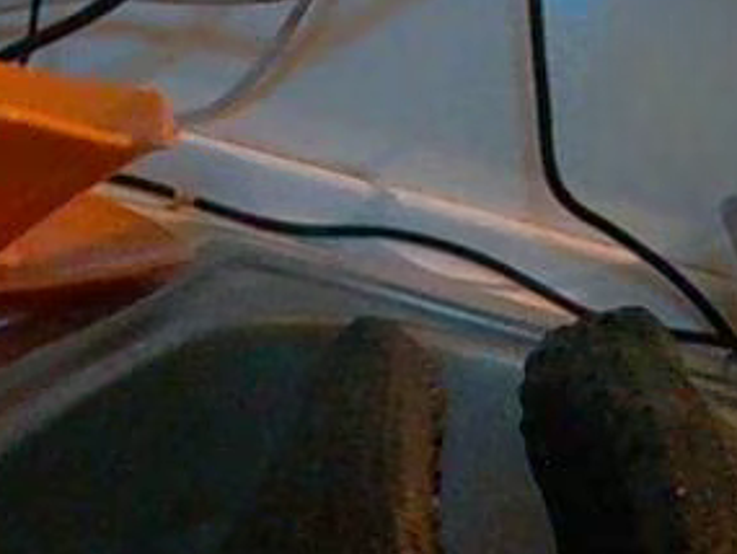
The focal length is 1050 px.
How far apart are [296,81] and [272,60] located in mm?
15

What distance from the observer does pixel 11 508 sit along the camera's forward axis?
23.8 centimetres

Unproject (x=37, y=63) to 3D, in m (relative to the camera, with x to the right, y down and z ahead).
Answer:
(-0.161, -0.104, 0.519)

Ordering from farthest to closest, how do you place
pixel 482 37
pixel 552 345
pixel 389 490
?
1. pixel 482 37
2. pixel 552 345
3. pixel 389 490

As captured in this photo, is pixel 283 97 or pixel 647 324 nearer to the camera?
pixel 647 324

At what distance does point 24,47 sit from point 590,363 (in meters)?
0.42

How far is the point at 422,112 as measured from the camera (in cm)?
50.7

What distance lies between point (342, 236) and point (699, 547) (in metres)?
0.44

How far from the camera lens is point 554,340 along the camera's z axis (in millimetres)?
95

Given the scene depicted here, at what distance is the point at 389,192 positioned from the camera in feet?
1.68

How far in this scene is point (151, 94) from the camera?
0.39 m

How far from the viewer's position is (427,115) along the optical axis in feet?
1.66

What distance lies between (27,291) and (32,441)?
69 millimetres

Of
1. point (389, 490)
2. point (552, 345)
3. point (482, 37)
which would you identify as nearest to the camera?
point (389, 490)

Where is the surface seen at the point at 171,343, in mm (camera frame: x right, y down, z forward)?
(-62, 21, 335)

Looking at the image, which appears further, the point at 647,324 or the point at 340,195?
the point at 340,195

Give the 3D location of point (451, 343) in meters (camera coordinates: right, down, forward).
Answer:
(0.034, 0.027, 0.417)

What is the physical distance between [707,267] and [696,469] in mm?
437

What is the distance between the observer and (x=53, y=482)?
258 millimetres

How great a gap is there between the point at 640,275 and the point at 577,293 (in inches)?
1.19

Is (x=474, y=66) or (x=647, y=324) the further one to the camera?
(x=474, y=66)

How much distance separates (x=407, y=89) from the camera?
1.661 feet

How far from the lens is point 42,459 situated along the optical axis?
0.832ft
